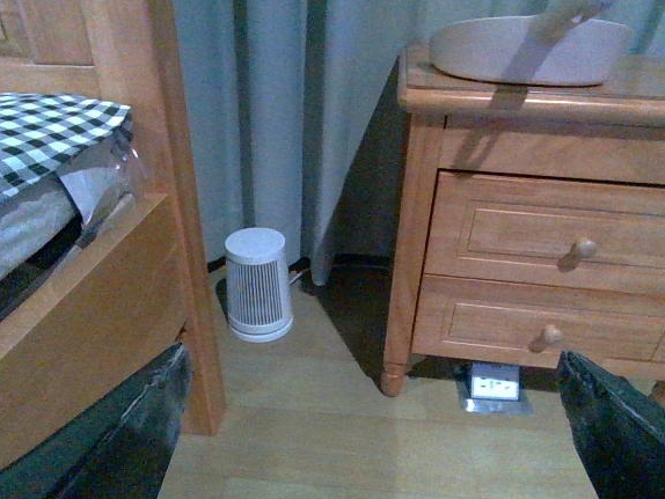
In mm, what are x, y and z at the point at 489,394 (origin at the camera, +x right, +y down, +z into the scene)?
(246, 227, 715)

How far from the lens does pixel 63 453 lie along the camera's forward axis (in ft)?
0.222

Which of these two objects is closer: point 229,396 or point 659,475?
point 659,475

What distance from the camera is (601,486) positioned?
8.3cm

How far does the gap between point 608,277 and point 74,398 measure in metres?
0.596

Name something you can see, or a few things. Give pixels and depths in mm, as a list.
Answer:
- small white ribbed appliance [257, 284]: 830 mm
- floor power socket [494, 388]: 722 mm
- dustpan [530, 51]: 489 mm

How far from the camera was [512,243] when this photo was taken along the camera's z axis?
1.883 ft

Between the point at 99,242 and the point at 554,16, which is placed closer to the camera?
the point at 99,242

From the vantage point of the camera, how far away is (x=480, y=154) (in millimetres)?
527

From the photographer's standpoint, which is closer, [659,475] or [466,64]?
[659,475]

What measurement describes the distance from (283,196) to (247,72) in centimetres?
21.9

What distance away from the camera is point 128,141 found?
42.3cm

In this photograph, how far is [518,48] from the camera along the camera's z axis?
491 mm

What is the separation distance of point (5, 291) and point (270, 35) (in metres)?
0.584

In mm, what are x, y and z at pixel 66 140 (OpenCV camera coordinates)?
(-203, -83, 353)

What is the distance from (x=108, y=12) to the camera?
389 mm

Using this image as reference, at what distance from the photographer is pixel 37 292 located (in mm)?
310

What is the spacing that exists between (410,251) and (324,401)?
0.311 meters
